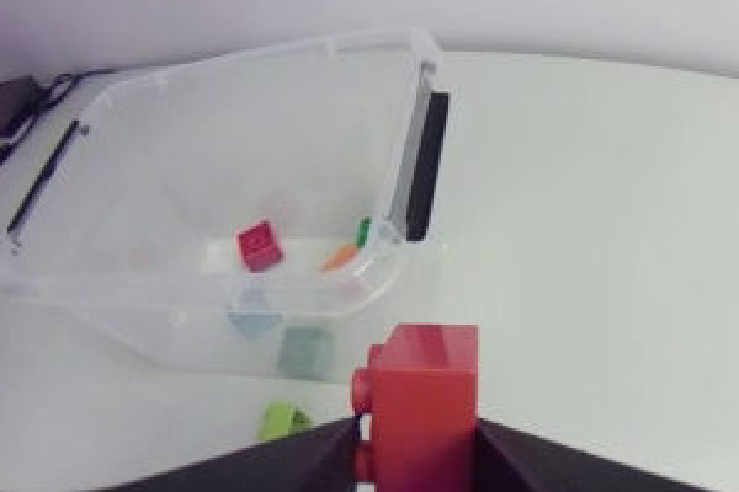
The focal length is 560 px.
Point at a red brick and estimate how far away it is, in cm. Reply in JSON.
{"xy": [424, 416], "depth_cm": 10.0}
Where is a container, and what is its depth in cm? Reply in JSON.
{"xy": [235, 190], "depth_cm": 44.8}
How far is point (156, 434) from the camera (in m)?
0.41
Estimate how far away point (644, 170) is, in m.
0.44
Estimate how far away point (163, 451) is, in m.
0.40
